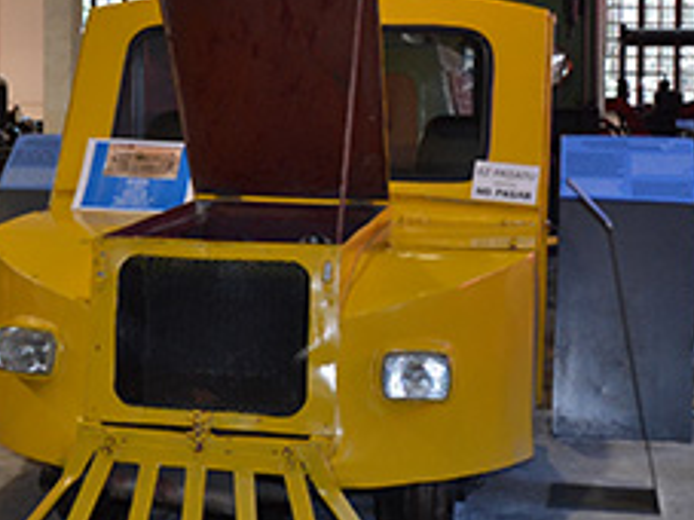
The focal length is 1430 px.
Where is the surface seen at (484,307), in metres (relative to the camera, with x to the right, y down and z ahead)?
(0.38, 0.13, 4.11)

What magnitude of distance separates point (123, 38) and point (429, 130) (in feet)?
3.93

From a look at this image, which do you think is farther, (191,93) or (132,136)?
(132,136)

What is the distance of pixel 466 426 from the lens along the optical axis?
4.08 meters

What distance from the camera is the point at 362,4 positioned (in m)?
4.23

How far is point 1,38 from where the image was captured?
30921 mm

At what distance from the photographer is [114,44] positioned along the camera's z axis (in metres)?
5.34

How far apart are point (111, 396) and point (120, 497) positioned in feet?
1.04

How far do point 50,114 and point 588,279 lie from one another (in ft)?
43.7

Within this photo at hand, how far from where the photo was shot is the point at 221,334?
13.2 feet

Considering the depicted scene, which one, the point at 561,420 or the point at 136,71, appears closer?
the point at 136,71

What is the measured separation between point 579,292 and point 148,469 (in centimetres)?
284

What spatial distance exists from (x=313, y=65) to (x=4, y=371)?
4.29ft

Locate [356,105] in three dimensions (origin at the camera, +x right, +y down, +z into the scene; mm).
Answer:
(26, -484, 4510)

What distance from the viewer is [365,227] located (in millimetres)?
4453

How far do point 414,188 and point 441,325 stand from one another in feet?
3.90

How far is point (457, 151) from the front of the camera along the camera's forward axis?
5.23m

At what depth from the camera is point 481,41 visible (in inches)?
206

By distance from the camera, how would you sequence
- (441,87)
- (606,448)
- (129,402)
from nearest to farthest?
(129,402), (441,87), (606,448)

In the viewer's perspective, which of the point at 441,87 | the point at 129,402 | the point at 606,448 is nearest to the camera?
the point at 129,402

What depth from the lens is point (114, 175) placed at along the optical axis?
5.14m

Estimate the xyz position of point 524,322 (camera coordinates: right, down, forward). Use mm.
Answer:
(519, 183, 4396)

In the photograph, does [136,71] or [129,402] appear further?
[136,71]
